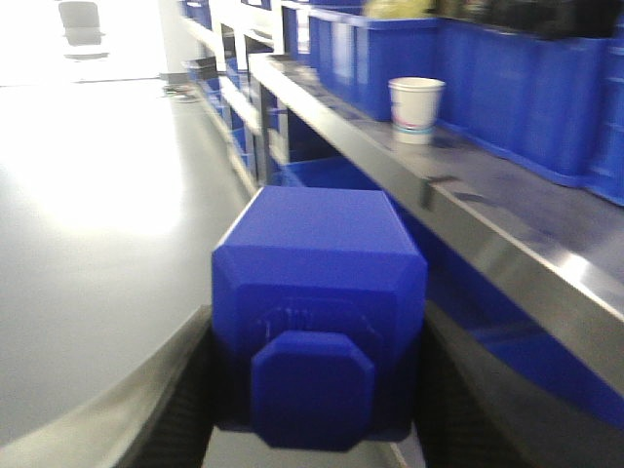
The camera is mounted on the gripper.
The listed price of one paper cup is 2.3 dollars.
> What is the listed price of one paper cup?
2.3 dollars
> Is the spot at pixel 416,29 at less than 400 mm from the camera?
No.
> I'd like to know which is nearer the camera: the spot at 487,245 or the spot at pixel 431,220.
The spot at 487,245.
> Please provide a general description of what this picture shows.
The picture shows a bright-blue, block-like object between blurred grey fingers in the foreground, with a grey surface to the left and a long shelf bearing blue bins and a pale cup to the right.
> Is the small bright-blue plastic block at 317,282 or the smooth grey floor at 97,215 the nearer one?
The small bright-blue plastic block.
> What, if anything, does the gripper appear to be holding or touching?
The gripper appears to be holding a bright-blue, block-like object with angled corners.
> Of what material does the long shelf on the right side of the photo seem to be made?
The shelf seems to be made of metal.
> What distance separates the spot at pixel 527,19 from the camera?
614 mm.
